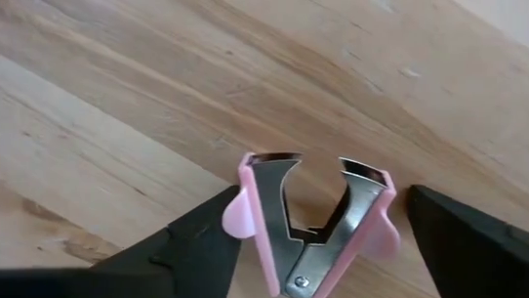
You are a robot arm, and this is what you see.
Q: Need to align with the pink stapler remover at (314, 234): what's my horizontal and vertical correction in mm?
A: 6 mm left, then 4 mm down.
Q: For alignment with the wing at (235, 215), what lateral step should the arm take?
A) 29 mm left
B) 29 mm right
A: A
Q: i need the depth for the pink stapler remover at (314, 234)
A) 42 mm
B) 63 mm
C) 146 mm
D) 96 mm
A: D
